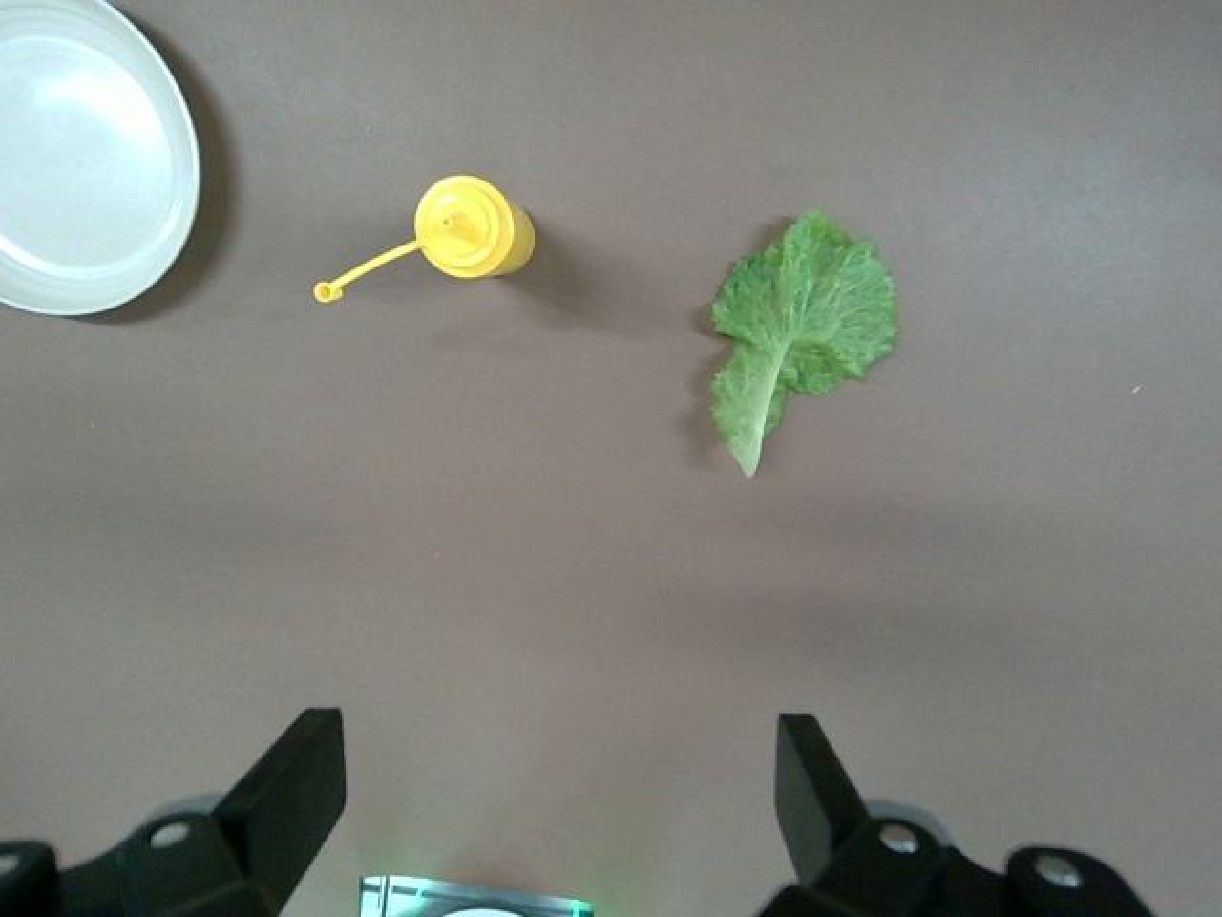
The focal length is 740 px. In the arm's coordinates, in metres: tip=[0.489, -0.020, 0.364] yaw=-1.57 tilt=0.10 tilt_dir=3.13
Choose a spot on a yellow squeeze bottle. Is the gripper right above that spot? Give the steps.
Yellow squeeze bottle: at (472, 230)
Going straight down, the gripper lands at: (596, 434)
Error right in the image ≈ -0.053 m
Error up in the image ≈ 0.127 m
Image right, in the arm's axes = (cos(yaw), sin(yaw)) = (cos(-1.57), sin(-1.57)) = (0.001, -1.000)
Image up, in the arm's axes = (-sin(yaw), cos(yaw)) = (1.000, 0.001)
Move = error right × image right + error up × image up = -0.053 × (0.001, -1.000) + 0.127 × (1.000, 0.001) = (0.127, 0.053) m
New position = tip + move = (0.489, -0.020) + (0.127, 0.053) = (0.616, 0.033) m
Distance to move = √(0.127² + 0.053²) = 0.138 m
Lined up (within 0.02 m)? 0.138 ≥ 0.02, so no
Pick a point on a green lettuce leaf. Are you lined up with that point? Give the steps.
Green lettuce leaf: at (804, 304)
Going straight down, the gripper lands at: (596, 434)
Error right in the image ≈ 0.140 m
Error up in the image ≈ 0.089 m
Image right, in the arm's axes = (cos(yaw), sin(yaw)) = (cos(-1.57), sin(-1.57)) = (0.001, -1.000)
Image up, in the arm's axes = (-sin(yaw), cos(yaw)) = (1.000, 0.001)
Move = error right × image right + error up × image up = 0.140 × (0.001, -1.000) + 0.089 × (1.000, 0.001) = (0.089, -0.140) m
New position = tip + move = (0.489, -0.020) + (0.089, -0.140) = (0.578, -0.160) m
Distance to move = √(0.089² + (-0.140)²) = 0.166 m
Lined up (within 0.02 m)? 0.166 ≥ 0.02, so no
